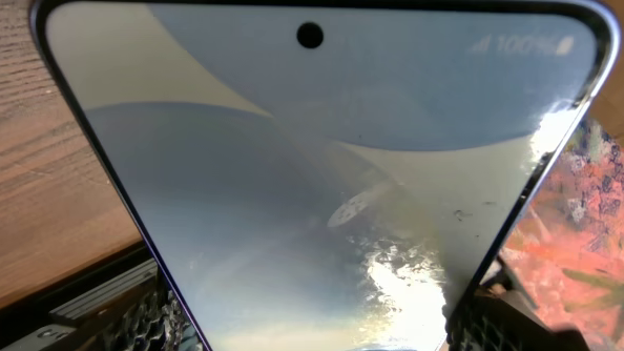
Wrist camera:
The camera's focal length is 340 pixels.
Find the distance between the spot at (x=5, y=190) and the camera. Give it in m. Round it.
0.16
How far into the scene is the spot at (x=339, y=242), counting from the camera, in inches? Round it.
3
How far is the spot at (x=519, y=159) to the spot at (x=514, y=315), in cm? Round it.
3
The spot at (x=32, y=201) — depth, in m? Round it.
0.18
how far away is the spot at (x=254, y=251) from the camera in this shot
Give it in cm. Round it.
8
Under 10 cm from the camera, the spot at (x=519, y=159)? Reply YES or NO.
YES.
